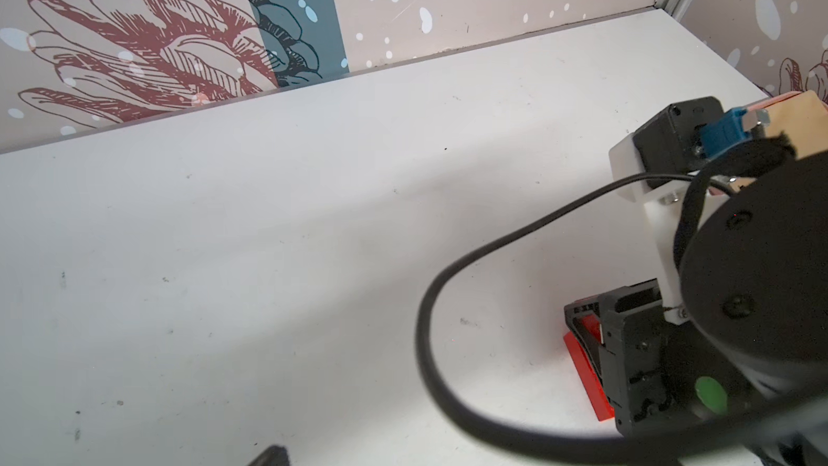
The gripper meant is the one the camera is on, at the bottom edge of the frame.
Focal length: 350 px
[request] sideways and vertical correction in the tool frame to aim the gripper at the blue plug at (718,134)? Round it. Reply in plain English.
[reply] Move 0.11 metres to the right and 0.06 metres up.
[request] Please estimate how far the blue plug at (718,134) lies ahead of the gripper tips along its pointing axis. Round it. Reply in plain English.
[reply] It's 0.10 metres.
